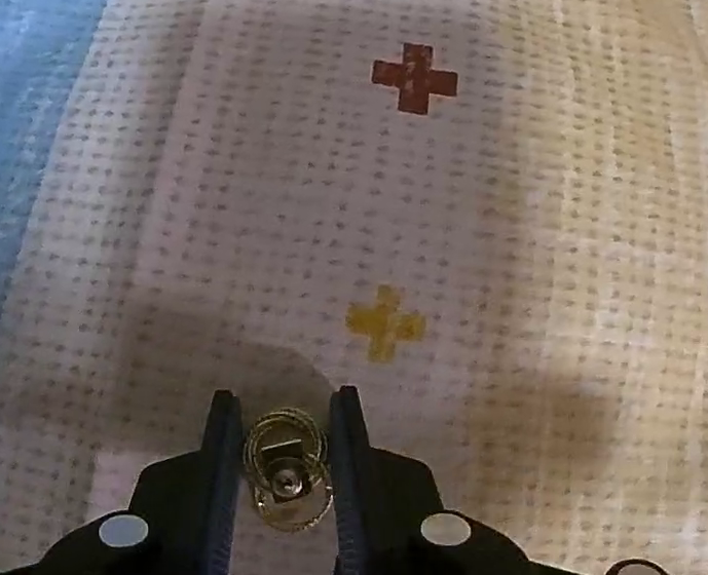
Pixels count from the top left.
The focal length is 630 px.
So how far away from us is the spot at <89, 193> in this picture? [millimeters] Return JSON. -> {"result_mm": 133}
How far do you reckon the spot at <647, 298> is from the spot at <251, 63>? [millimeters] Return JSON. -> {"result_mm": 108}
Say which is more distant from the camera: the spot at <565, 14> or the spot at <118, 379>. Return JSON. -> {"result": "spot at <565, 14>"}
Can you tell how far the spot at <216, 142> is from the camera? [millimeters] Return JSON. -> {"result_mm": 138}
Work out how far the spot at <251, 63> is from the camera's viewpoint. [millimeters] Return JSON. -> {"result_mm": 143}
